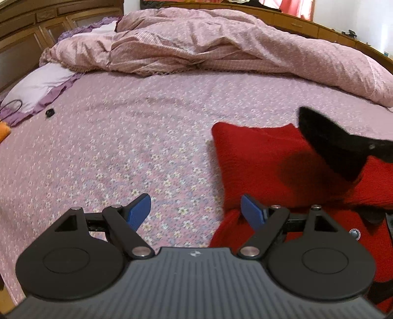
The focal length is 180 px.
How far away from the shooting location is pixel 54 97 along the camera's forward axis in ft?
1.55

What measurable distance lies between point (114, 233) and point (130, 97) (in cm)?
43.3

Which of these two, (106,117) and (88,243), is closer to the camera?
(88,243)

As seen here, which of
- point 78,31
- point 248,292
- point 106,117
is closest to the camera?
point 248,292

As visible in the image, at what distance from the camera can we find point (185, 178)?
256mm

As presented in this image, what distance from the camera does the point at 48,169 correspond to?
0.26 meters

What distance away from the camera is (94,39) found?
587mm

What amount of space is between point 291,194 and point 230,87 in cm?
36.9

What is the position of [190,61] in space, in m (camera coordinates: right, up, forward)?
(-0.019, 0.308, 0.558)

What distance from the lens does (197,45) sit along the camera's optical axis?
0.52 meters

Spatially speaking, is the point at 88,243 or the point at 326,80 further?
the point at 326,80

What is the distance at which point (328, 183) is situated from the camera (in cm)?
20.0

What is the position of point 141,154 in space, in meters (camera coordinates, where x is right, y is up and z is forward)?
(-0.088, -0.001, 0.289)

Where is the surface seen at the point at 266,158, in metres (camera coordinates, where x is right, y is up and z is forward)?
(0.093, -0.006, 0.231)

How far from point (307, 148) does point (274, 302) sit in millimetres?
268

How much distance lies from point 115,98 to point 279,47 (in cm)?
54.2

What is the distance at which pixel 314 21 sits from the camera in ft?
5.48

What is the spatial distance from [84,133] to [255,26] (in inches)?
24.43

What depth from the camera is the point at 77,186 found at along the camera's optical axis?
9.32 inches

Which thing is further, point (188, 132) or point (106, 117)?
point (106, 117)

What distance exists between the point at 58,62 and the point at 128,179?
861mm

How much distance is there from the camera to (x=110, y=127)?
34.5 centimetres

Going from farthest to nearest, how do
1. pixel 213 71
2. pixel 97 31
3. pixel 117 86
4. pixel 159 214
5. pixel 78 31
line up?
pixel 97 31
pixel 78 31
pixel 213 71
pixel 117 86
pixel 159 214
